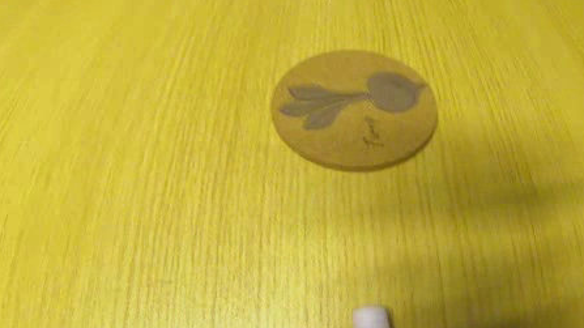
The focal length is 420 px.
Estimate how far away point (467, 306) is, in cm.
15.6
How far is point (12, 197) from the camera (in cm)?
18.3
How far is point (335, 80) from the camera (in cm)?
20.9
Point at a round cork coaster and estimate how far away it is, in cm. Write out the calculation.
Location: (352, 107)
Edge pixels: (269, 110), (437, 110)
Apparent size = 437 - 269 = 168 px
Physical size: about 8.4 cm
Distance from the camera = focal length * physical size / apparent size = 420 * 8.4 / 168 = 21.0 cm
